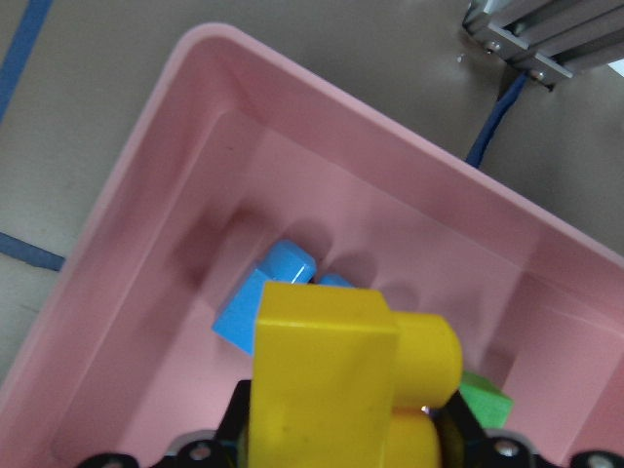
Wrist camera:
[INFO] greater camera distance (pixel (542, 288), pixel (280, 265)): pixel (542, 288)
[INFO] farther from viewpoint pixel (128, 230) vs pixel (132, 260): pixel (132, 260)
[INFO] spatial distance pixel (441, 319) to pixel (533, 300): 17.5cm
